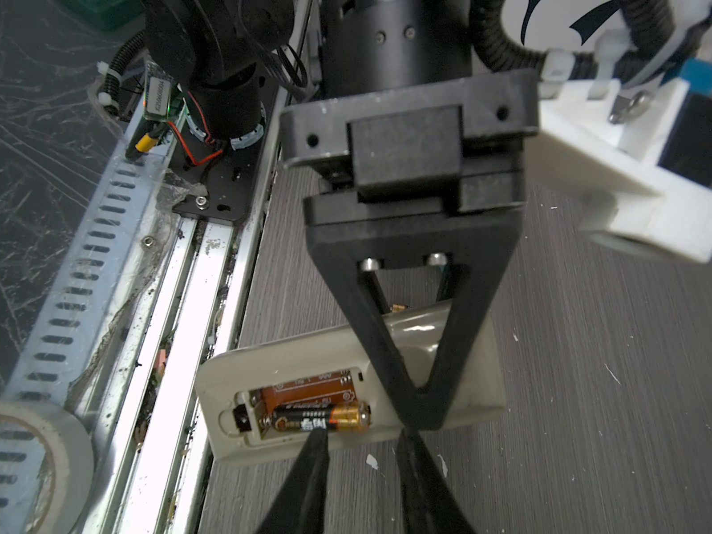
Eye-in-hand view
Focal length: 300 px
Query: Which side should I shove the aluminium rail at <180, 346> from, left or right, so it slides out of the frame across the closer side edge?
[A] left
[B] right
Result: B
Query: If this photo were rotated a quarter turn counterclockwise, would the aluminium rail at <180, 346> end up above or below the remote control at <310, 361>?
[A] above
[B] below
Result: B
